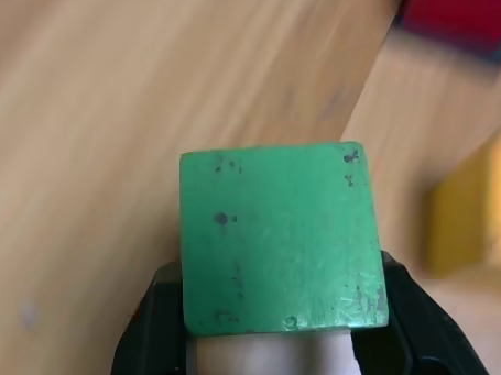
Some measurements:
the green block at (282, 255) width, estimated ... 3.9 cm
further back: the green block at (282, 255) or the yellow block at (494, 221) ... the yellow block
